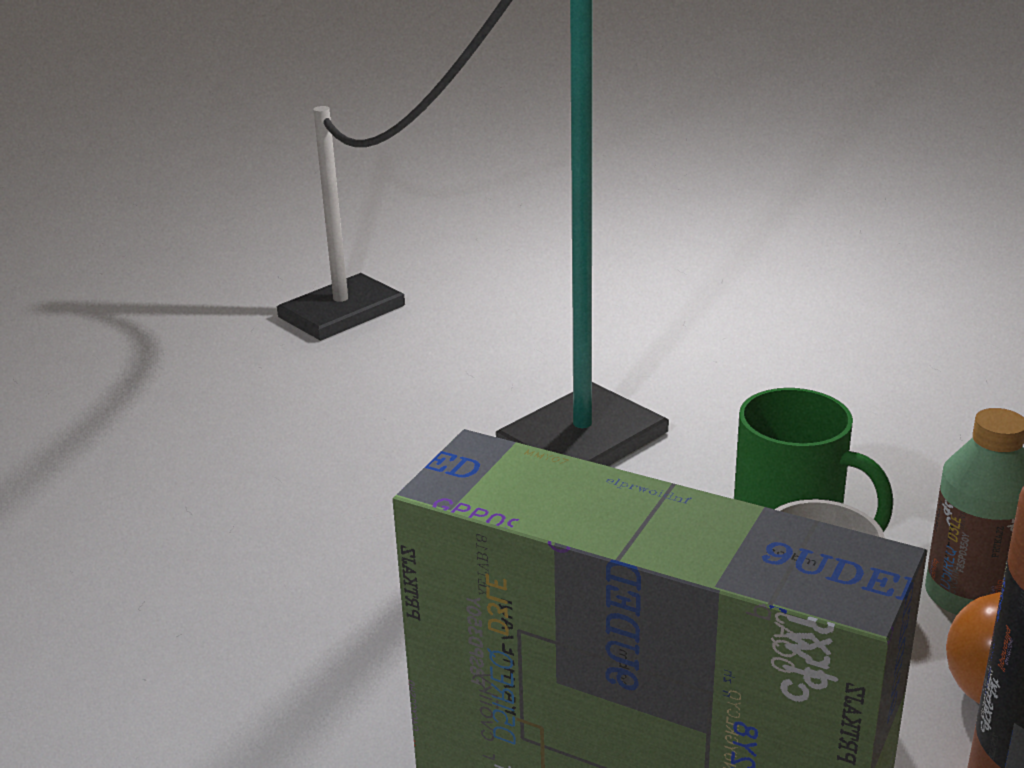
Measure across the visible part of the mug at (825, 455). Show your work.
Actual size ≈ 9.2 cm
Edges: (737, 438), (880, 467)
Size in the image = sqrt((880 - 737)^2 + (467 - 438)^2) = 146 px
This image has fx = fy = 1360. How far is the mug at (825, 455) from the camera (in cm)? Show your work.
Distance = focal length * actual size / size in the image = 1360 * 9.2 / 146 = 85.7 cm
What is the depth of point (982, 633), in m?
0.77
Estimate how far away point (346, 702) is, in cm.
81.4
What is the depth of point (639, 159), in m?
1.58
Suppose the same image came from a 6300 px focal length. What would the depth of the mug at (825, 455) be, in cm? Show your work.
Distance = focal length * actual size / size in the image = 6300 * 9.2 / 146 = 397.0 cm
